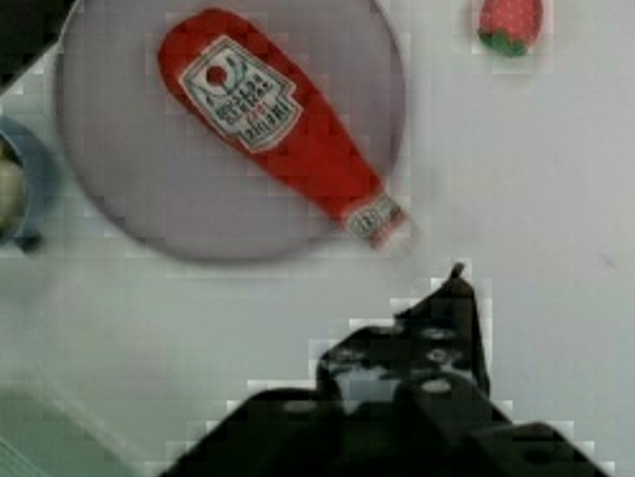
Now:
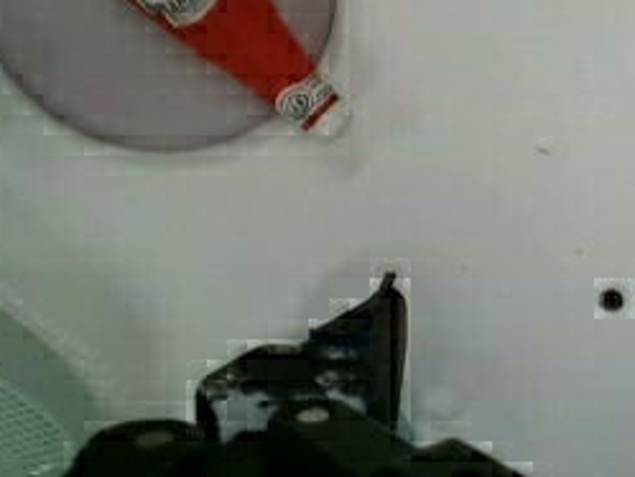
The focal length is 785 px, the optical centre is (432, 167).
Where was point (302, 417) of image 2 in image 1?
on the gripper
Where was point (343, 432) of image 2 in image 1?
on the gripper
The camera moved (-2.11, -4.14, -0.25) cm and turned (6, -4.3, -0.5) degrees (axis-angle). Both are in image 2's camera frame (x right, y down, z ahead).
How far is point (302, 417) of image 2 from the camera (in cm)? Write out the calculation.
Match in image 1: it moves with the camera, so can't triangulate
Estimated depth ~ 10.0 cm
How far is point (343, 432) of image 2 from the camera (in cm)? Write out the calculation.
Match in image 1: it moves with the camera, so can't triangulate
Estimated depth ~ 9.7 cm
